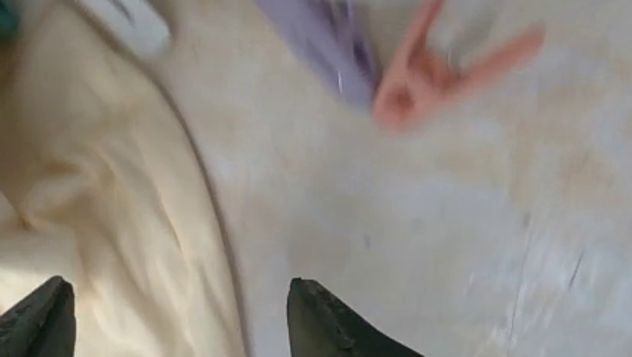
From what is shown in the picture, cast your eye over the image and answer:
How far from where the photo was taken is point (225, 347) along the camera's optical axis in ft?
0.763

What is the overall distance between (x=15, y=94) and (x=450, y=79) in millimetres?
154

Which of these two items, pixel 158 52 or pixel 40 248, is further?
pixel 158 52

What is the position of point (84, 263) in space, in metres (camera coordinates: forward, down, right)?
(0.234, 0.032, -0.086)

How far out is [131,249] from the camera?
0.236 metres

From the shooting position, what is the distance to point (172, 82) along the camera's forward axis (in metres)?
0.237

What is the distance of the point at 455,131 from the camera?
228 millimetres

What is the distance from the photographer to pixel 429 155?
0.229 metres

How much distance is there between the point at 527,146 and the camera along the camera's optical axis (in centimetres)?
22.6

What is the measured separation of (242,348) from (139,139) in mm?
85

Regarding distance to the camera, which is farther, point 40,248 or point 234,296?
point 234,296

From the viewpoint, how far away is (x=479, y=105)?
227 millimetres

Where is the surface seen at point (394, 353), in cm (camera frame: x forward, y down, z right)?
(10.0, 2.6, 1.1)

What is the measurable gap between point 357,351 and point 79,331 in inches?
6.76

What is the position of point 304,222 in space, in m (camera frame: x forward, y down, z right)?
(0.235, 0.016, -0.005)

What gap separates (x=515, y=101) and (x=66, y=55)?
15.8cm

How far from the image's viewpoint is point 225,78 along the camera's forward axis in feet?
0.770

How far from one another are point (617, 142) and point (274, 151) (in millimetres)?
109

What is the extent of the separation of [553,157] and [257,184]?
9.7 centimetres

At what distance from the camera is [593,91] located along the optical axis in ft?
0.733
